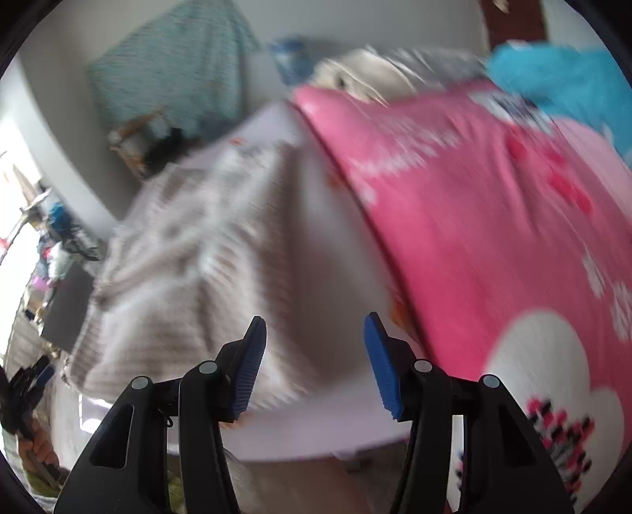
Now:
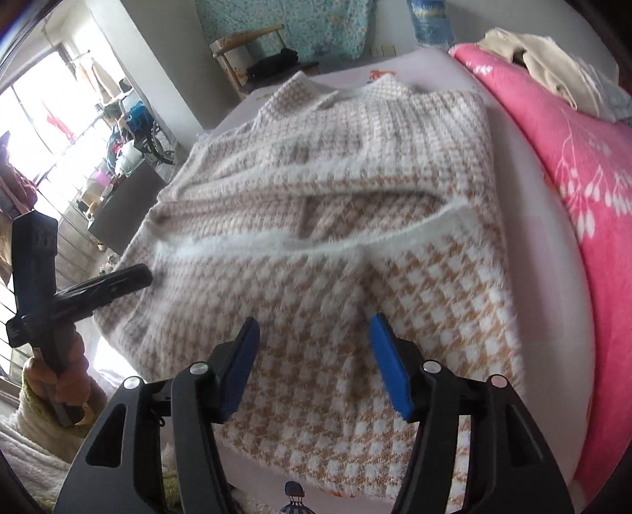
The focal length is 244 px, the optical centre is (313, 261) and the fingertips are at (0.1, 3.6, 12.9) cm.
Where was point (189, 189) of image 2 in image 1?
[115, 274]
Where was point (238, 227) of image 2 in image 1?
[147, 288]
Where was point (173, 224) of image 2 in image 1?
[110, 301]
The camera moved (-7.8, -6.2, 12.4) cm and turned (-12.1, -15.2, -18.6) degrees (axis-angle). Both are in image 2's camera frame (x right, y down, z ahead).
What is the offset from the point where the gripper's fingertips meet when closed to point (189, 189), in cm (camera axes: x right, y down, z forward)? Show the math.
Match in image 1: (115, 274)
Lens distortion: too large to triangulate
Depth ≈ 28.1 cm
Right of the camera ≈ -16.4 cm
Down from the camera ≈ -9.5 cm
Offset = (right, down, depth) − fingertips = (-16.4, -9.5, 28.1) − (0.1, 3.6, 12.9) = (-16.5, -13.1, 15.2) cm
Between the fingers? no
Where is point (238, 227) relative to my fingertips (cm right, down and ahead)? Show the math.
Match in image 1: (147, 288)
Lens distortion: too large to triangulate
Depth ≈ 22.0 cm
Right of the camera ≈ -7.1 cm
Down from the camera ≈ -3.2 cm
Offset = (right, down, depth) − fingertips = (-7.1, -3.2, 22.0) − (0.1, 3.6, 12.9) = (-7.2, -6.8, 9.1) cm
Between the fingers? no
